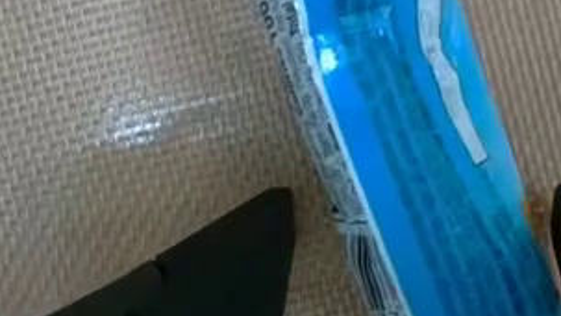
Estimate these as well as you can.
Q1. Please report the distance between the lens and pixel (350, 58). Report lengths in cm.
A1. About 8.8 cm

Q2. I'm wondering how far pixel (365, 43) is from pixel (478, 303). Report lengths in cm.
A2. About 4.3 cm

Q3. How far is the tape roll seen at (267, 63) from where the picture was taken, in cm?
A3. Tape roll not found

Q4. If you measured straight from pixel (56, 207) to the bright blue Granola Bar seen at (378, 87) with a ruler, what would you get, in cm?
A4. About 6.6 cm

